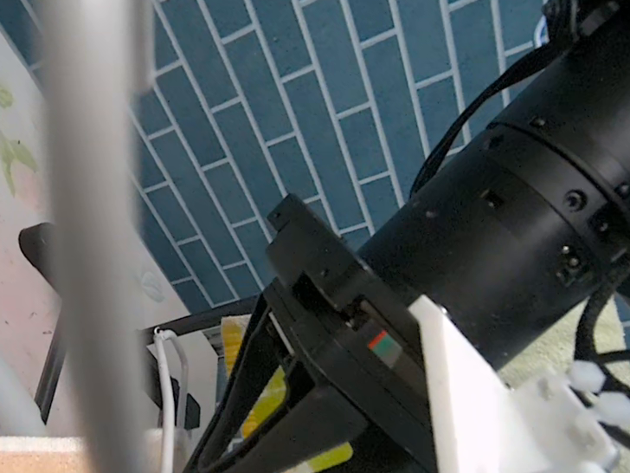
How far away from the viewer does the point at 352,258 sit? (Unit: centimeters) 16.5 centimeters
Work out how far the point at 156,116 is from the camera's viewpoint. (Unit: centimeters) 66.4 centimeters
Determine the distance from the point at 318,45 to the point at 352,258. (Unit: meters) 0.509 meters
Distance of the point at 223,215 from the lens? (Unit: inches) 30.2 inches
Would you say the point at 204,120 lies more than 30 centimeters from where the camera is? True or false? True
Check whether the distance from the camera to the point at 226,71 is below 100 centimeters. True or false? True
